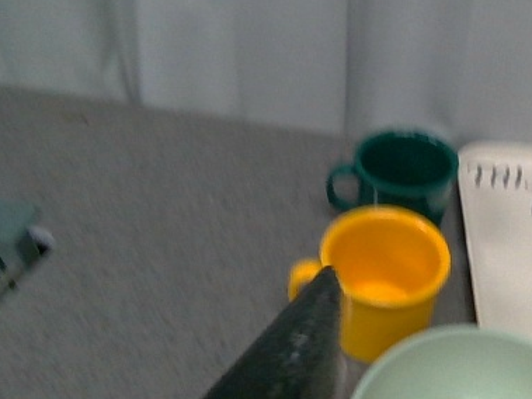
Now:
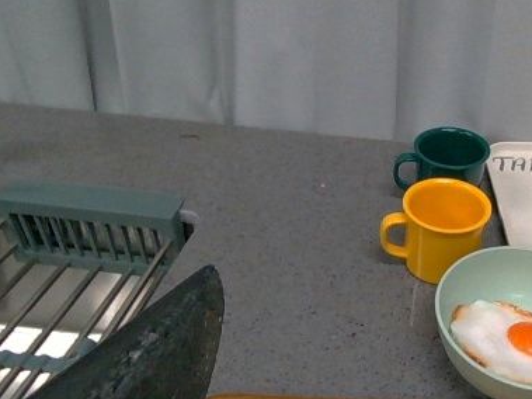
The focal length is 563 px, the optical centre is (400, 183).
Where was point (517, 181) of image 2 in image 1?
[496, 201]
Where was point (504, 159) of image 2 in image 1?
[482, 168]
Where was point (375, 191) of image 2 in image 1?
[305, 209]
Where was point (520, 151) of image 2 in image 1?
[503, 157]
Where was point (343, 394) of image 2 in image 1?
out of view
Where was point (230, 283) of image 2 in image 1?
[68, 351]
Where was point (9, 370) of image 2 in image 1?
out of view
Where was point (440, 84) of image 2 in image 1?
[402, 68]
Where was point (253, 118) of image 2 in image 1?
[163, 97]
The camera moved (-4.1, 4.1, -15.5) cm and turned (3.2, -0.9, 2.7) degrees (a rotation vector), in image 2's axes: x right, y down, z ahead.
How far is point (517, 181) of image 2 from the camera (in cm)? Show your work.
Same point in image 1: (496, 201)
Lens distortion: small
Without the rotation = (496, 201) rotated by (-3.2, 0.9, -2.7) degrees = (507, 228)
Parallax in y = 228 - 181 = 47 px
Pixels from centre = 228 - 183 = 45 px
Depth = (focal length * move down - pixels from centre * move ahead) / parallax = (563 * 4.1 - 45 * (-15.5)) / 47 = (2308.3 - (-697.5)) / 47 = 3005.8 / 47 = 64.0 cm
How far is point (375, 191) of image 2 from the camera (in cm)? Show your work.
Same point in image 1: (305, 209)
Lens distortion: small
Without the rotation = (305, 209) rotated by (-3.2, 0.9, -2.7) degrees = (316, 245)
Parallax in x = 316 - 375 = -59 px
Pixels from centre = 316 - 400 = -84 px
Depth = (focal length * move right - pixels from centre * move ahead) / parallax = (563 * (-4.1) - (-84) * (-15.5)) / (-59) = (-2308.3 - 1302) / (-59) = -3610.3 / (-59) = 61.2 cm
